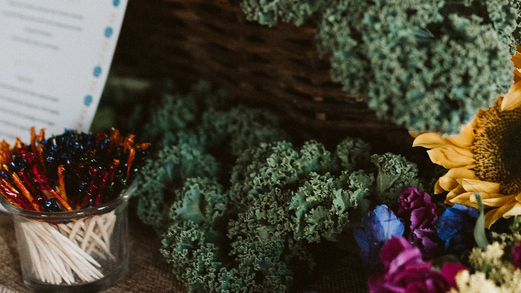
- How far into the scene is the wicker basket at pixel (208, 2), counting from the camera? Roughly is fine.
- 38 inches
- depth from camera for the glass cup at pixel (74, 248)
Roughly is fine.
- 35 inches
